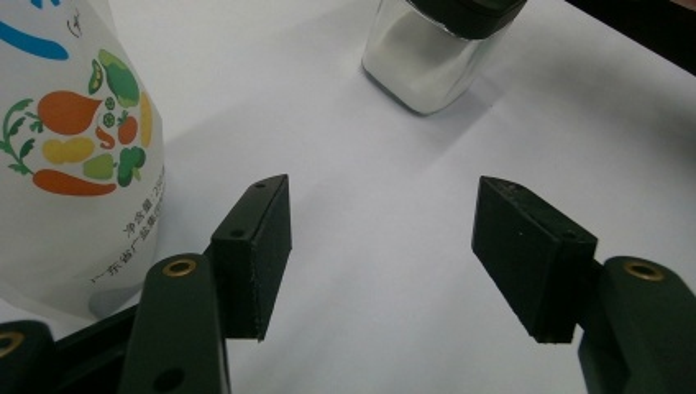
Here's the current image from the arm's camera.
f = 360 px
Query: In the actual world, the salt bag at <74, 148> is how far from the jar at <422, 66> in inches? Digits only.
Result: 7.4
Query: 16 inches: is the point at <161, 36> farther than that from the camera? Answer yes or no.
Result: no
Query: Let me know the depth of the salt bag at <74, 148>. (in inches) Digits only.
Result: 4.3
Query: Range to the jar at <422, 66> in inches? Digits only.
Result: 8.9
